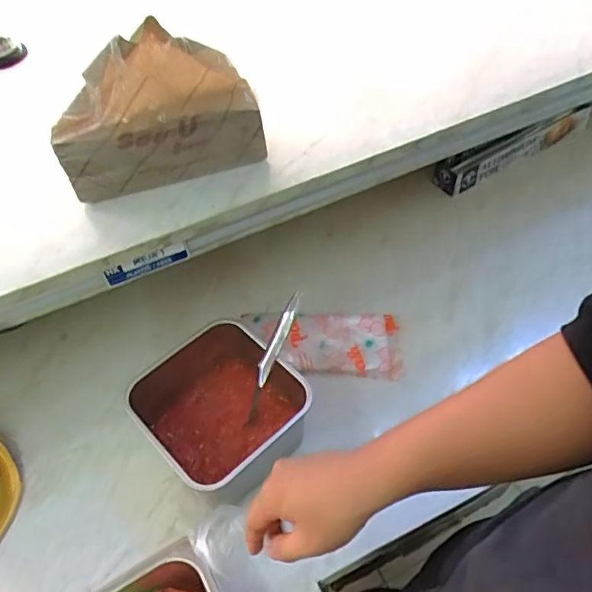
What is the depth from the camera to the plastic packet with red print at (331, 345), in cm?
71.4
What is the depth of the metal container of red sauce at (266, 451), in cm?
60.3
